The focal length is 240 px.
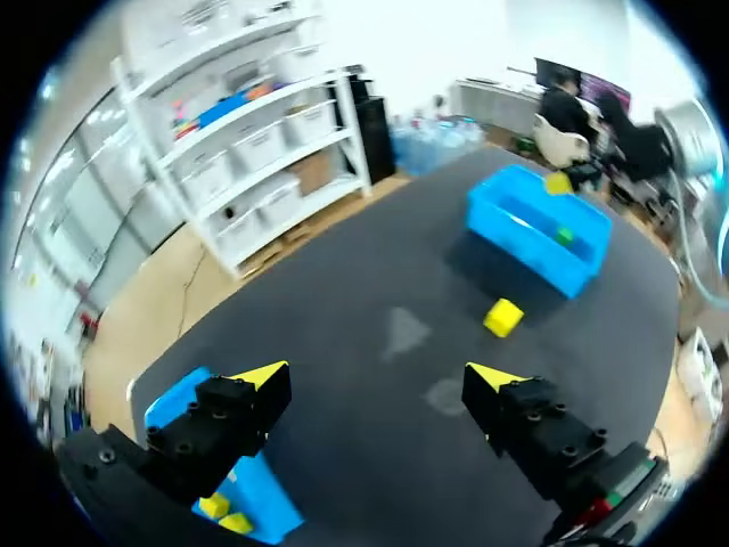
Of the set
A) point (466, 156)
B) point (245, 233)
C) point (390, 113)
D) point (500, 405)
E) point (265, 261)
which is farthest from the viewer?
point (390, 113)

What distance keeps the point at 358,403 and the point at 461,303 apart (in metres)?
0.186

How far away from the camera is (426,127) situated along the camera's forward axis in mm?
1519

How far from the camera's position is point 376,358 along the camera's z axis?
0.285 m

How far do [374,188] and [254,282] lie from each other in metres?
1.554

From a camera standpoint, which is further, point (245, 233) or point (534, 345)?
point (245, 233)

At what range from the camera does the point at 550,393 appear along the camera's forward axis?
67 mm

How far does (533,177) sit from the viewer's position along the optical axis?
353 mm

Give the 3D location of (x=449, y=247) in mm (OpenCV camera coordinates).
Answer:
(119, -50, 372)

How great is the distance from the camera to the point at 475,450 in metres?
0.195

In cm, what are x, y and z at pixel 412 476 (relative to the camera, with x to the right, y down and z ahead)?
(4.0, 21.3, 19.0)

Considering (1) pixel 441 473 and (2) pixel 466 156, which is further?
(2) pixel 466 156

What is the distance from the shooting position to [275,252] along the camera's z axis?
1.479 m

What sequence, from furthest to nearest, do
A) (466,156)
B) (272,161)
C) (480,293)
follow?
1. (272,161)
2. (466,156)
3. (480,293)

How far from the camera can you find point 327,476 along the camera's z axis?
0.653 feet

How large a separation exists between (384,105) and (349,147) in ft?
1.395

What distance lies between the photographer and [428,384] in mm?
254

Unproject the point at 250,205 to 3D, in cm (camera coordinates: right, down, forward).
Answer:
(-76.9, -44.8, 128.0)

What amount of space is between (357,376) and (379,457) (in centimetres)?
10.4

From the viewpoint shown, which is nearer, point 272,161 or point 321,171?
point 272,161

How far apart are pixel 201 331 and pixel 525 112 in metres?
2.900

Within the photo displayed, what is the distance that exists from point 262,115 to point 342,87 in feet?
2.095

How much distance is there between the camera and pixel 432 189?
1.561 ft
